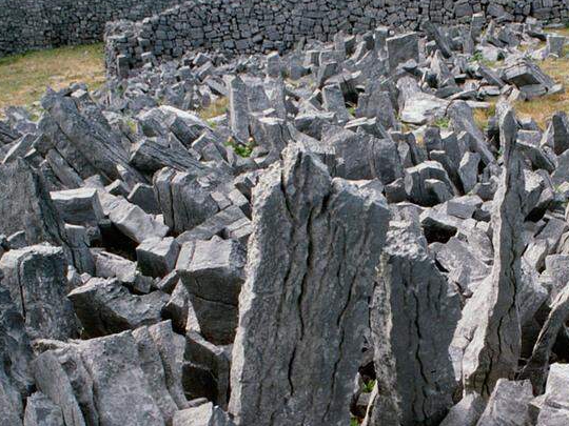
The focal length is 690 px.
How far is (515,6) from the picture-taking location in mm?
21589

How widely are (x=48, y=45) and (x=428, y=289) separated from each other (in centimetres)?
3205

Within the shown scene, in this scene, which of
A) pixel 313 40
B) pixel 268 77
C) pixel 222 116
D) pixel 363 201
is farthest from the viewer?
pixel 313 40

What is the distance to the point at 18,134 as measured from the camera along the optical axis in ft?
36.4

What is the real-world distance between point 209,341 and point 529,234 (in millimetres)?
3906

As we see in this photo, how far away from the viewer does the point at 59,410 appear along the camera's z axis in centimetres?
360

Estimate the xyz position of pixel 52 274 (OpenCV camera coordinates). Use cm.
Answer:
(-140, 39, 460)

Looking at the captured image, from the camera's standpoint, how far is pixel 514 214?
165 inches

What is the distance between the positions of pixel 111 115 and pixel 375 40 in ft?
24.7

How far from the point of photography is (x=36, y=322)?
15.0ft

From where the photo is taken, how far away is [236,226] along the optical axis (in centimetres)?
672

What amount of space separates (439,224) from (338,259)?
3.91 m

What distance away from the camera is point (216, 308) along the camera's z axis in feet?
16.3

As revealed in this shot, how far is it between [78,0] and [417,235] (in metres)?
31.7

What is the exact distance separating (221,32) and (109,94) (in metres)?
6.37

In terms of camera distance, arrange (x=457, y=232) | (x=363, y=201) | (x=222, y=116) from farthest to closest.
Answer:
(x=222, y=116) → (x=457, y=232) → (x=363, y=201)

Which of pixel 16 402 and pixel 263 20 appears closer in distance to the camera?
pixel 16 402

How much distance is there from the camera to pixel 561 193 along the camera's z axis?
7.95 m

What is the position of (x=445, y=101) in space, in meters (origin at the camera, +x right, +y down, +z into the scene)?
(2.90, -2.03, 12.31)

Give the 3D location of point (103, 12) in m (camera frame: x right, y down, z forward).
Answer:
(-7.51, -8.61, 32.72)

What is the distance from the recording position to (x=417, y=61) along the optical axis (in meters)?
15.6

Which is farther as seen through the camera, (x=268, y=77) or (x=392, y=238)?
(x=268, y=77)

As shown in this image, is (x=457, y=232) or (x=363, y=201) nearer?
(x=363, y=201)
